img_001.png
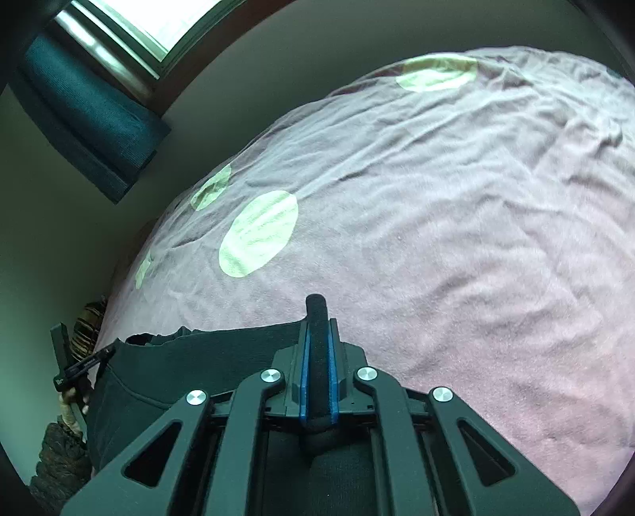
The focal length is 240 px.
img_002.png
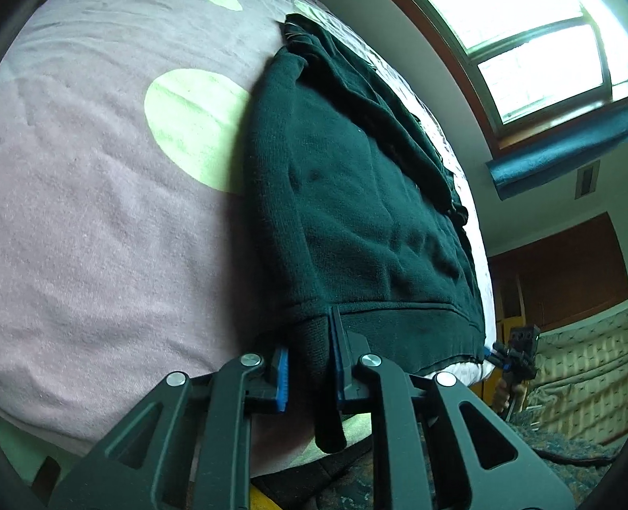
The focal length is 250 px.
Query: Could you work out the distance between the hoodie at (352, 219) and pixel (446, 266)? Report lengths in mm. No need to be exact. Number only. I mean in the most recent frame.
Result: 191
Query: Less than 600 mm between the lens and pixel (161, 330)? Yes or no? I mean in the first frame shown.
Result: yes
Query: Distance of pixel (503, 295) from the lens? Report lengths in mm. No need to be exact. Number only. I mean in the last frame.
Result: 1688
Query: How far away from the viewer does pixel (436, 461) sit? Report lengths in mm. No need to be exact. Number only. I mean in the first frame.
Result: 49
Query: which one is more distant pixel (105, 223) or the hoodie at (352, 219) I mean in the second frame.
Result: hoodie at (352, 219)
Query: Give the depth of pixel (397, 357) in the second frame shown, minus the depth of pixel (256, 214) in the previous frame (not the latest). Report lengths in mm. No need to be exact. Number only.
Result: -97
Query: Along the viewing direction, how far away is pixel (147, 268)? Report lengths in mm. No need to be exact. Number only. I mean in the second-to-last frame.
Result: 421
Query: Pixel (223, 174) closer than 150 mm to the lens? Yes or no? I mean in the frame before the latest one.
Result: no
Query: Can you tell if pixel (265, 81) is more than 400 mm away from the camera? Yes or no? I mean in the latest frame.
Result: no
